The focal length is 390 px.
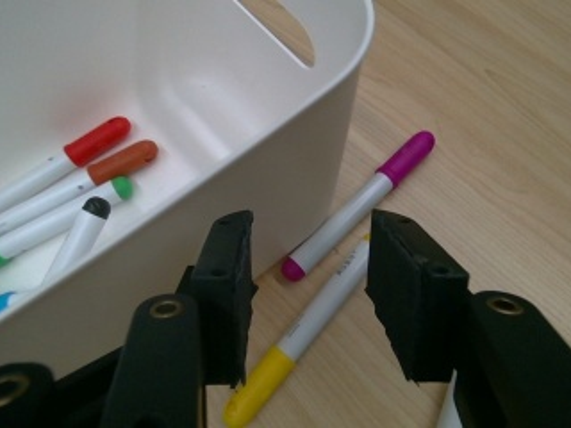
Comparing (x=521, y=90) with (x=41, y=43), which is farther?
(x=521, y=90)

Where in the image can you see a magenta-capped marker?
(364, 202)

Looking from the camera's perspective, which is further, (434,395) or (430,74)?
(430,74)

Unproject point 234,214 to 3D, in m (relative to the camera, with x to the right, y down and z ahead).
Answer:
(-0.016, 0.000, 0.120)

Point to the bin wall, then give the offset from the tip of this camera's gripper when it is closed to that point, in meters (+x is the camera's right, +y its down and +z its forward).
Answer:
(293, 134), offset (-0.004, -0.030, 0.003)

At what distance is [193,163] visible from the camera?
0.879 ft

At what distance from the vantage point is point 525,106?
0.279 metres

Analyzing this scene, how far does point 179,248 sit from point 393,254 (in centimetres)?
7.0

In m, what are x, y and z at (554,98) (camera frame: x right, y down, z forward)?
(0.192, -0.082, 0.280)

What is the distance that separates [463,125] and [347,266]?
137 millimetres

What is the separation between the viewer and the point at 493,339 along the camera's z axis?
0.061 m

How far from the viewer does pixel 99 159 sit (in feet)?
0.885

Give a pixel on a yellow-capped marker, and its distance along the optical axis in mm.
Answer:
(302,343), 214 mm

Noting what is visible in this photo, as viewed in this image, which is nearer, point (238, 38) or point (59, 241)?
point (238, 38)

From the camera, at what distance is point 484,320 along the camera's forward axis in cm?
6.6

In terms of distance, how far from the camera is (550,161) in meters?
0.262

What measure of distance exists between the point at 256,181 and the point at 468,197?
18.3 cm

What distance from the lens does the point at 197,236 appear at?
12.3 centimetres

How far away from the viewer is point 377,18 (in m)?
0.316

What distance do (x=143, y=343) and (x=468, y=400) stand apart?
0.057 metres
